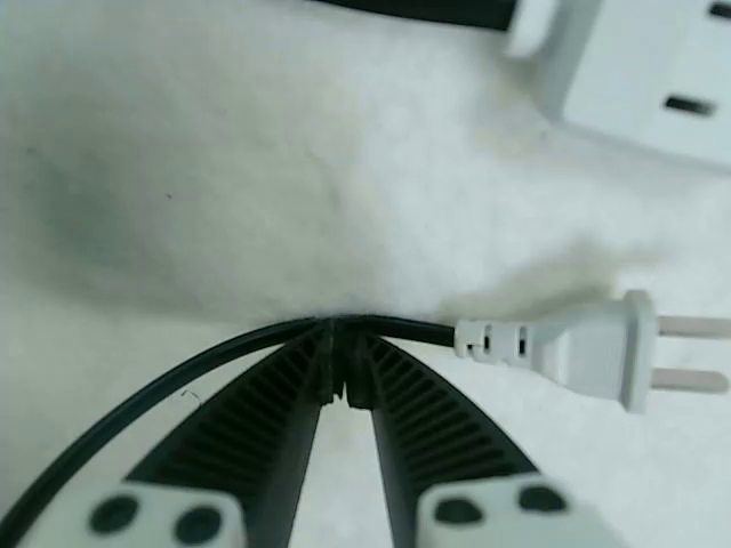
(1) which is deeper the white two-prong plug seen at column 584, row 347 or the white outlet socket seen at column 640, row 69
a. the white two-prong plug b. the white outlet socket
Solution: a.
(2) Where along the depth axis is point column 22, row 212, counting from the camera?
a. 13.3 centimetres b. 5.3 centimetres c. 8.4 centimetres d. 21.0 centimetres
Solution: a.
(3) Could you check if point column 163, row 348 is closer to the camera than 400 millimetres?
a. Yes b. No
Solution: a.
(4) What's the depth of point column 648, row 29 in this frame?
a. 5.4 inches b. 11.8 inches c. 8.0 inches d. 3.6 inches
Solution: d.
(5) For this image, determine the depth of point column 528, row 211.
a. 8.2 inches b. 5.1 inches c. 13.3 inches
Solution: b.
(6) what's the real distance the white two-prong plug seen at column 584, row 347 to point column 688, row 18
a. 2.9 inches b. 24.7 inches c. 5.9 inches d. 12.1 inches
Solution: a.
